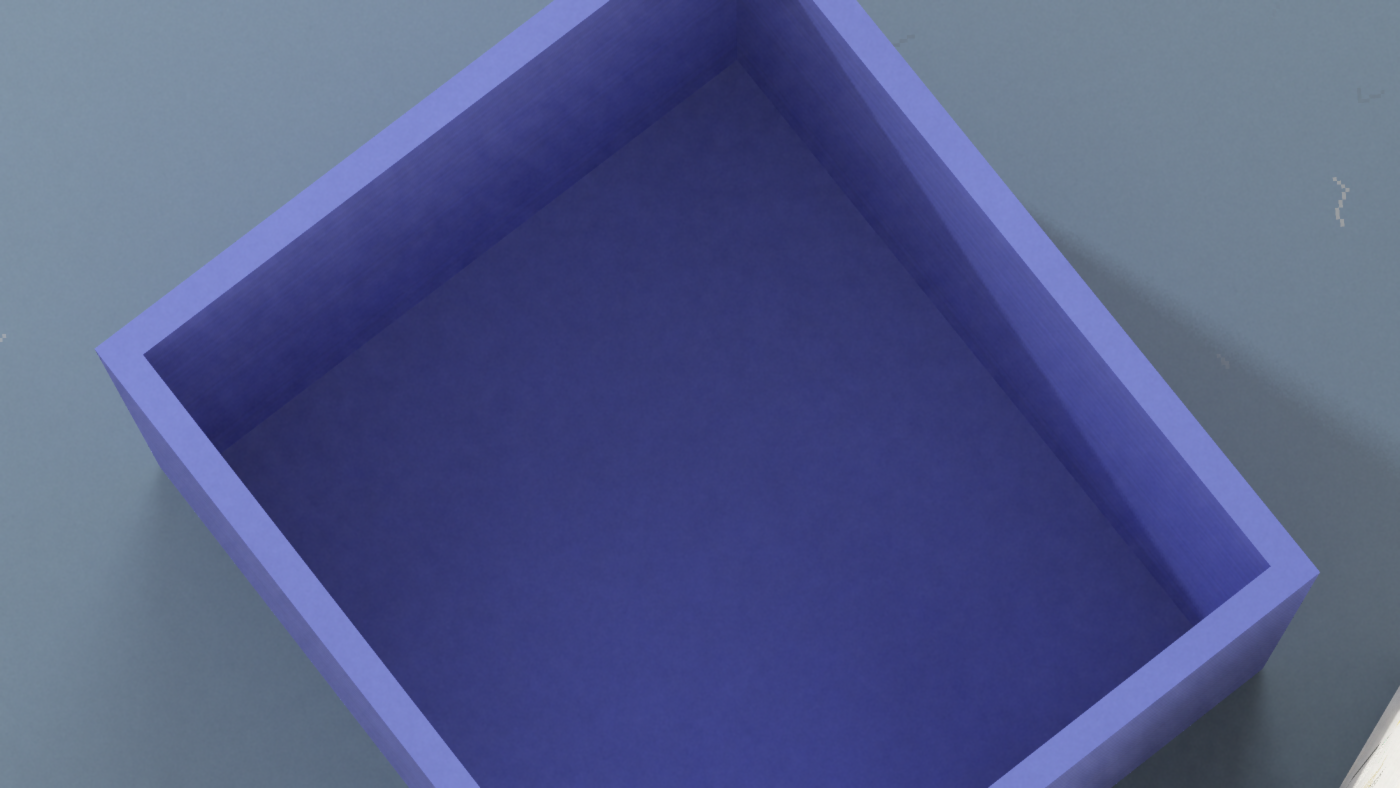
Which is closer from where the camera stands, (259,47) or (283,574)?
(283,574)

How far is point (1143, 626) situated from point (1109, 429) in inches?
2.12

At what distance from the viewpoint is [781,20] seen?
78.2 cm

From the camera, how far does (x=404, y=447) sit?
825 mm

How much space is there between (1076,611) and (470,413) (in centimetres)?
8.6

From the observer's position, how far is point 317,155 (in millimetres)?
836

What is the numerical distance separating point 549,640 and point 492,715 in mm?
13

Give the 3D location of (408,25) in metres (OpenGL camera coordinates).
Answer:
(-0.040, 0.051, -0.839)

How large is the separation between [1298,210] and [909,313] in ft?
0.18

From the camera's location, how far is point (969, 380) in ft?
2.71

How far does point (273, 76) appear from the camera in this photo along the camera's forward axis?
2.749 ft

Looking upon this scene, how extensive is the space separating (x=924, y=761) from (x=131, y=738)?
10.7 centimetres

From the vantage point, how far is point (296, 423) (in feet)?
2.71

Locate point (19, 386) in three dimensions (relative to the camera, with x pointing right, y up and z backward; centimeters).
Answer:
(-9.3, 0.1, -83.0)

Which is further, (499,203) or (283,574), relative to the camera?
(499,203)

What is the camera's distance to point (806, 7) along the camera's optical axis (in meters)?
0.76

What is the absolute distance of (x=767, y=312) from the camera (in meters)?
0.83

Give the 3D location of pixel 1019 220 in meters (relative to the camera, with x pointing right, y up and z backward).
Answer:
(0.039, 0.021, -0.747)

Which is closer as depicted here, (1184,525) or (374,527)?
(1184,525)

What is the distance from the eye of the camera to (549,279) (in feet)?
2.72

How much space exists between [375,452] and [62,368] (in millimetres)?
45
